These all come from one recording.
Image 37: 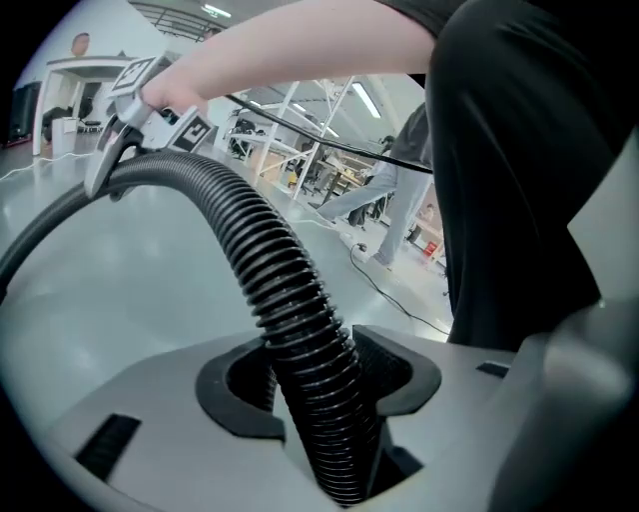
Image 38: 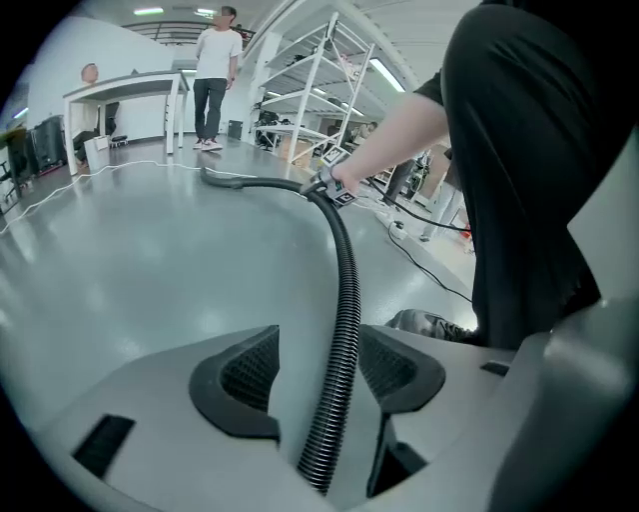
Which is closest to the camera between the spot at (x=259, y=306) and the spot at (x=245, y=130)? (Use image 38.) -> spot at (x=259, y=306)
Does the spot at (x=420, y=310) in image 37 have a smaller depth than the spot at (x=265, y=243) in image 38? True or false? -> False
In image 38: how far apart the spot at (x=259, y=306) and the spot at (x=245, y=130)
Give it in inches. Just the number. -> 149.6
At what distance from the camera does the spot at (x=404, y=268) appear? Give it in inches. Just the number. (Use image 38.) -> 18.1
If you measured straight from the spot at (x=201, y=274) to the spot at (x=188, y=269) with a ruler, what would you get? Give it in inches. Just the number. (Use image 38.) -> 1.2
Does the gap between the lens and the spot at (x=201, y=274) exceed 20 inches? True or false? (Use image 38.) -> False
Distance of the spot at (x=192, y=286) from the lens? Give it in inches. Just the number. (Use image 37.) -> 8.8
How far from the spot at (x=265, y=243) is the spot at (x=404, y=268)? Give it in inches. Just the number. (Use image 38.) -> 17.1
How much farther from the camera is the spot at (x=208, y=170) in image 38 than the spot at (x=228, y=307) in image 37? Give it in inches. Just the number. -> 17.1
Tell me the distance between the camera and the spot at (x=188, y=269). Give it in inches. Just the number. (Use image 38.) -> 9.3
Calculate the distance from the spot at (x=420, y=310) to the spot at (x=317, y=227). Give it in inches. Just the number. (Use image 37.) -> 23.3
